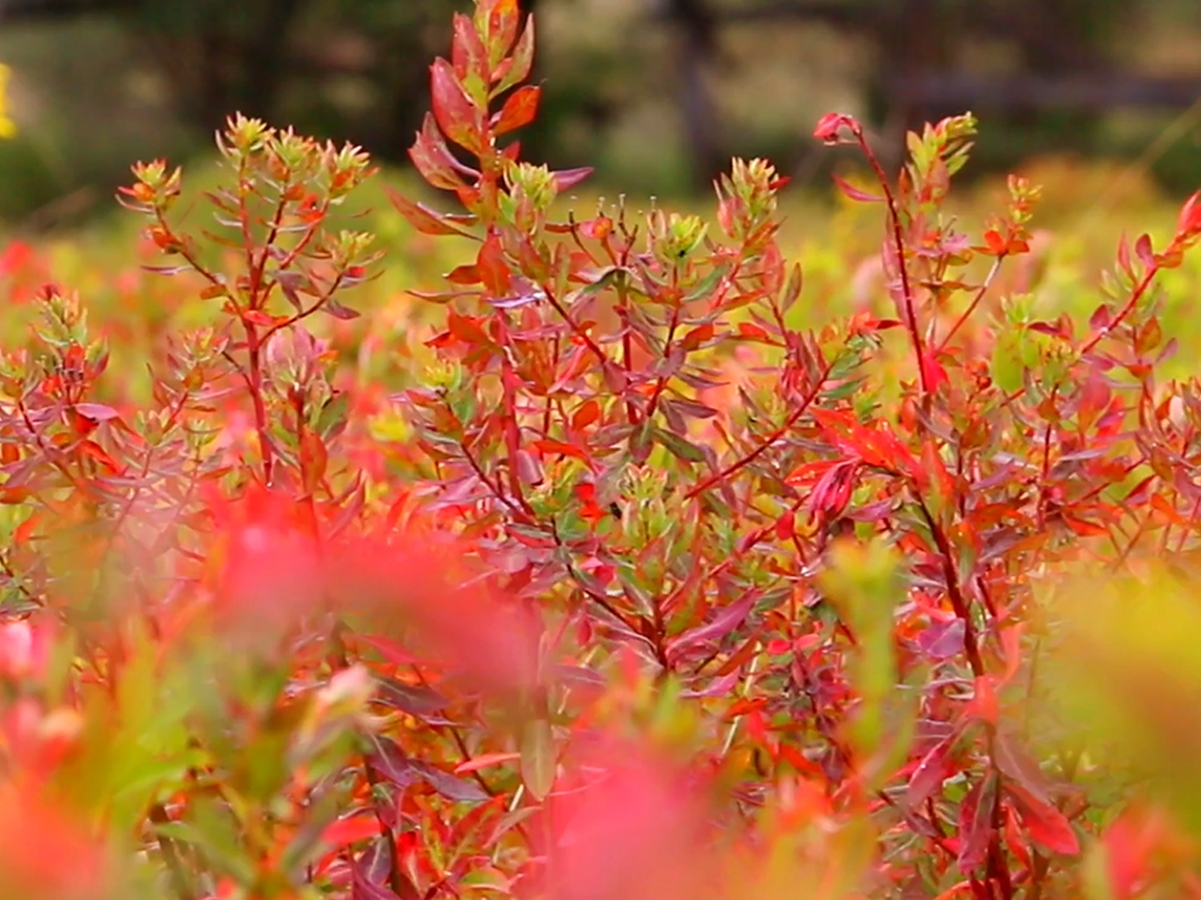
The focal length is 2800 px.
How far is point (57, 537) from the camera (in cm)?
115.1
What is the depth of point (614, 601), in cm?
112.8
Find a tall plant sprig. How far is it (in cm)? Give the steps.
Position in the image: (264, 250)
Edges: (254, 119), (276, 479)
Span in the image = √((276 − 254)² + (479 − 119)²) = 361 px
Real span ≈ 15.0 cm
Distance from the camera = focal length × real span ÷ span in the image = 2800 × 15.0 ÷ 361 = 116.3 cm
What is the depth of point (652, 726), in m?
0.935
